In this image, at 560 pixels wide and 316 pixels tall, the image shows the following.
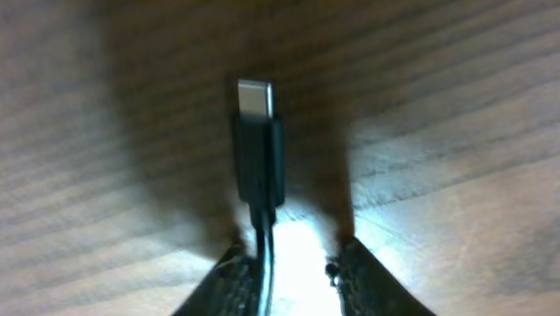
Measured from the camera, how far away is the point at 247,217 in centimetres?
8.9

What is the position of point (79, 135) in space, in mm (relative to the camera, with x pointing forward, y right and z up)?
(76, -47, 5)

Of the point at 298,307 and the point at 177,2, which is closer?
the point at 177,2

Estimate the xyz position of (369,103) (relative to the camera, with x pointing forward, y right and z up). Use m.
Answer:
(0.075, 0.021, 0.013)

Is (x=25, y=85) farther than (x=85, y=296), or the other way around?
(x=85, y=296)

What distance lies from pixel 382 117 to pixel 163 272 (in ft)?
0.249

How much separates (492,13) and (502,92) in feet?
0.061

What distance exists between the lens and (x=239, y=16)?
0.066m

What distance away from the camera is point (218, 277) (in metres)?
0.078

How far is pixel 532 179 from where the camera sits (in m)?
0.087

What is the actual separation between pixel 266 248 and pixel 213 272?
0.059 feet

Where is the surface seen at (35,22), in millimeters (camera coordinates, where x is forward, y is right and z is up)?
(65, -49, 27)

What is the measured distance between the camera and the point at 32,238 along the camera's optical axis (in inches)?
3.52

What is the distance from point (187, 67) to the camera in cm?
7.0

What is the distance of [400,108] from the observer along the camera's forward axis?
0.076m

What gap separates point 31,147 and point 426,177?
3.87 inches

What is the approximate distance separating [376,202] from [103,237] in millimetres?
76

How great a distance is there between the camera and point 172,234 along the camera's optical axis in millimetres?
91

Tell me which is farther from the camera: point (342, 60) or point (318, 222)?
point (318, 222)

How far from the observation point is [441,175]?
0.085 metres

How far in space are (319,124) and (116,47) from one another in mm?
47
